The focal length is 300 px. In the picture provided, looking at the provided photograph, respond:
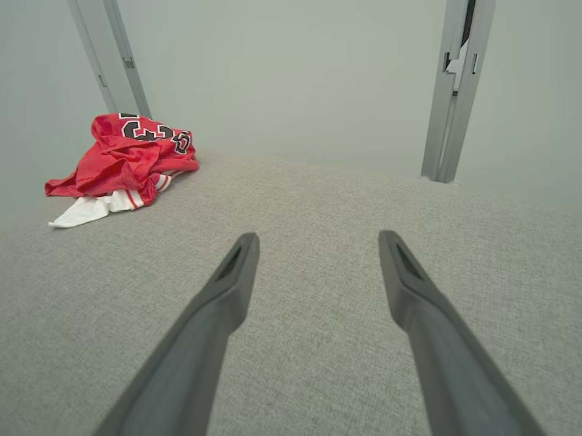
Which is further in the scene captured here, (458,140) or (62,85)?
(62,85)

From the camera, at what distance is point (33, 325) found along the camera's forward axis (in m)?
0.257

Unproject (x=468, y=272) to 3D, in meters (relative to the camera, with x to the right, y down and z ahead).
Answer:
(0.148, 0.046, 0.241)

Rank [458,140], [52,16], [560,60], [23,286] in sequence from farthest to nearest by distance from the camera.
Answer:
[52,16] → [458,140] → [560,60] → [23,286]

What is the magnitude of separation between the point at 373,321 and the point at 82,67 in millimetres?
1139

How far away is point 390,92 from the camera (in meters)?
0.643

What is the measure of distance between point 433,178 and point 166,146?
56.9cm

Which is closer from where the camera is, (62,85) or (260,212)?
(260,212)

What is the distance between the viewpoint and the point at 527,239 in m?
0.272

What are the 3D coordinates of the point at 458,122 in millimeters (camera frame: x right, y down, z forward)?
(348, -199, 600)

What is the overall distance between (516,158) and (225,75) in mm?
760

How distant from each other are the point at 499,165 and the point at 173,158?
2.055 ft

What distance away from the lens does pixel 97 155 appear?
431 mm

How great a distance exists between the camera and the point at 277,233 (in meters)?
0.311

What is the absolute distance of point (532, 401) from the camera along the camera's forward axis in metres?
0.158

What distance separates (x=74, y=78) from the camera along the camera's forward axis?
0.920m

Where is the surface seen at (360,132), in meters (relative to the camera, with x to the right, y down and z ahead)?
(0.171, -0.210, 0.727)

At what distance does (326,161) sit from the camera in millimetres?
822

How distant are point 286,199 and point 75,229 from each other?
0.255 m

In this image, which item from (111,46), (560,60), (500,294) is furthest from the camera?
(111,46)

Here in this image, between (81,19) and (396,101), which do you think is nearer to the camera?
(396,101)

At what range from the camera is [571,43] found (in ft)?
1.466

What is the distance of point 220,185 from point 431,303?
0.382 meters
